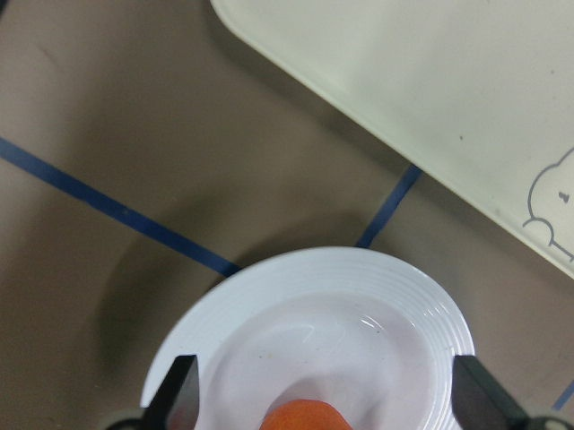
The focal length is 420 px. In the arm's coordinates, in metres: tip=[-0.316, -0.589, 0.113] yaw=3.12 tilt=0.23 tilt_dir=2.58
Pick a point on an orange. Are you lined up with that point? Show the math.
Orange: pixel (298, 414)
Where the gripper would land: (284, 285)
Gap right in the image: about 0.008 m
Gap up in the image: about -0.092 m
Image right, in the arm's axes = (cos(yaw), sin(yaw)) = (cos(3.12), sin(3.12)) = (-1.000, 0.022)
Image up, in the arm's axes = (-sin(yaw), cos(yaw)) = (-0.022, -1.000)
Move = gap right * image right + gap up * image up = 0.008 * (-1.000, 0.022) + (-0.092) * (-0.022, -1.000) = (-0.006, 0.092) m
Goal = tip + move = (-0.316, -0.589) + (-0.006, 0.092) = (-0.322, -0.497) m
Distance to move = sqrt((-0.006)^2 + 0.092^2) = 0.092 m
Lined up (within 0.02 m)? 0.092 >= 0.02, so no
